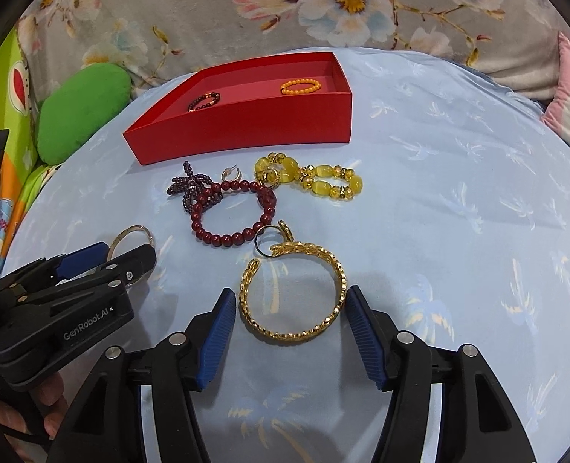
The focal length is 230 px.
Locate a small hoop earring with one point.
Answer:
(233,174)

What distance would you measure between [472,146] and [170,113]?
0.395m

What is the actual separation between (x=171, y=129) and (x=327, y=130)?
148 mm

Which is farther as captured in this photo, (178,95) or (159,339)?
(178,95)

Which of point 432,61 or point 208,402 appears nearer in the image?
point 208,402

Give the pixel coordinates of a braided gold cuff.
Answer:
[340,274]

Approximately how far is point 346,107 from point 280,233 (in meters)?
0.116

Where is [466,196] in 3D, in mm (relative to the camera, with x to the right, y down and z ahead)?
(148, -29, 147)

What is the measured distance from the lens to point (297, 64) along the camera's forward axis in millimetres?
322

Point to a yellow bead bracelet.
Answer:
(327, 178)

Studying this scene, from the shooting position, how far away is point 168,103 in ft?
0.877

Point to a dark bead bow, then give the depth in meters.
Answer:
[189,187], 0.185 meters

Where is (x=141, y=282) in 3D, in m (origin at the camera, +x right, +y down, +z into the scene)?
(-0.106, 0.037, 0.145)

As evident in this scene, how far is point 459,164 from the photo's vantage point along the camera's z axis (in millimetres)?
171

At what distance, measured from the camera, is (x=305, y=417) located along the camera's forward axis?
85 mm

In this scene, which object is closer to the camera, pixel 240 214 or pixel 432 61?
pixel 240 214

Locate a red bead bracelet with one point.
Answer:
[233, 238]

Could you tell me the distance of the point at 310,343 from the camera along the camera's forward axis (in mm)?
108

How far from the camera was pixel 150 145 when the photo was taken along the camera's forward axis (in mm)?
210

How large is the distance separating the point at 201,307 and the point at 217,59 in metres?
0.622

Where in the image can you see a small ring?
(265,240)

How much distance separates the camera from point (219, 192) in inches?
7.13

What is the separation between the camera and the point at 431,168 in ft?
0.558
